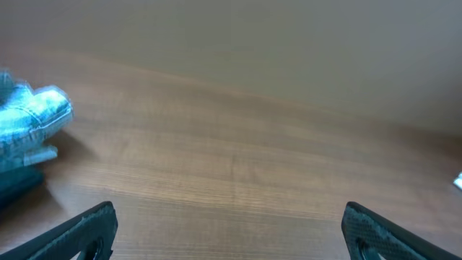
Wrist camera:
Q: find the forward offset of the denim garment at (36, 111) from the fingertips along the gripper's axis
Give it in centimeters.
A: Looks like 16.2 cm.
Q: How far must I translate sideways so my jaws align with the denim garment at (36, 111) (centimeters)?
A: 21.0 cm to the left, roughly.
